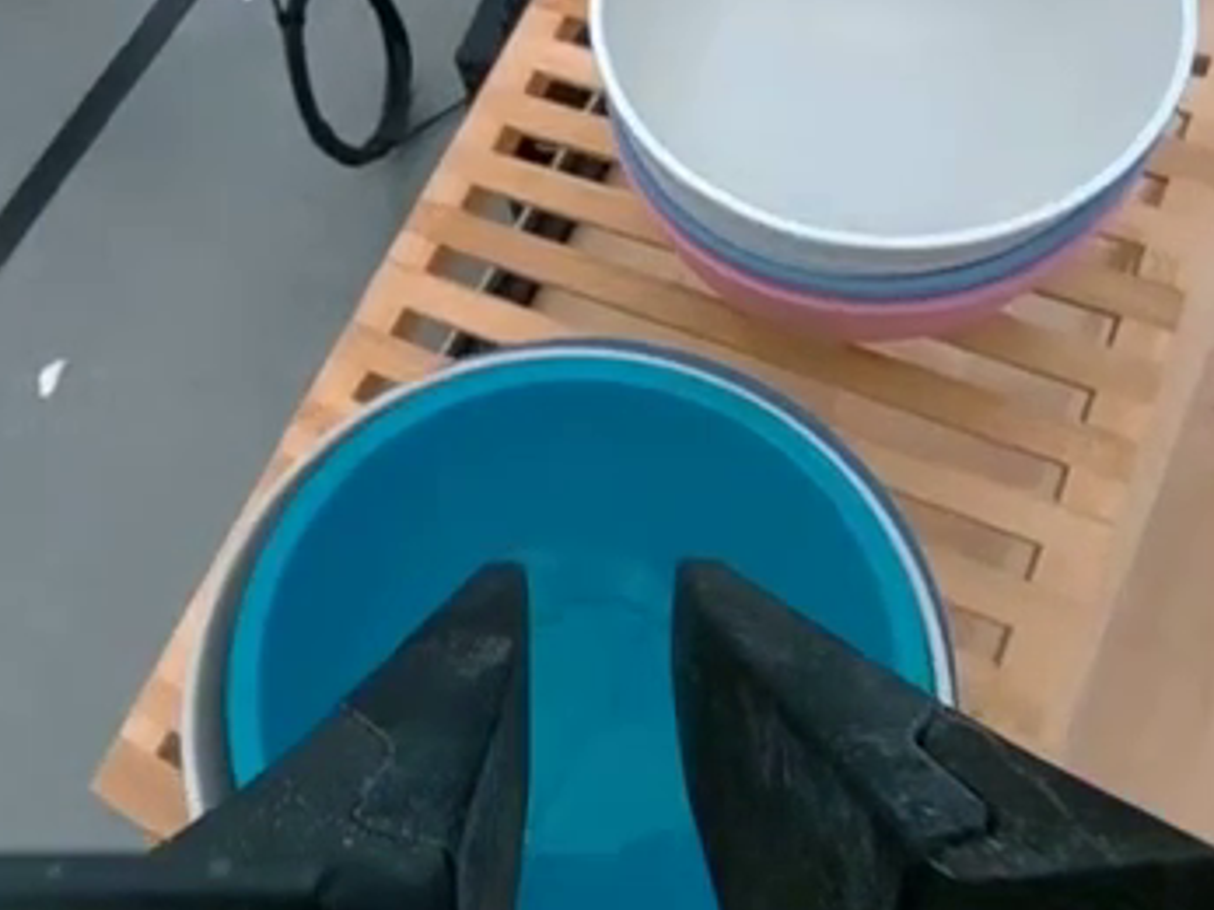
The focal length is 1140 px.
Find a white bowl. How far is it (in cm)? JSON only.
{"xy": [900, 5], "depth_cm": 31.5}
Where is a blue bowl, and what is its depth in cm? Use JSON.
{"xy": [589, 460], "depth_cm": 29.8}
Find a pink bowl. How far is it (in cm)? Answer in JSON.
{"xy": [823, 313], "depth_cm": 30.2}
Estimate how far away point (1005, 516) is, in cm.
33.5
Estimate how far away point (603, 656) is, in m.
0.288
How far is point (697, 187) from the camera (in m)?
0.279
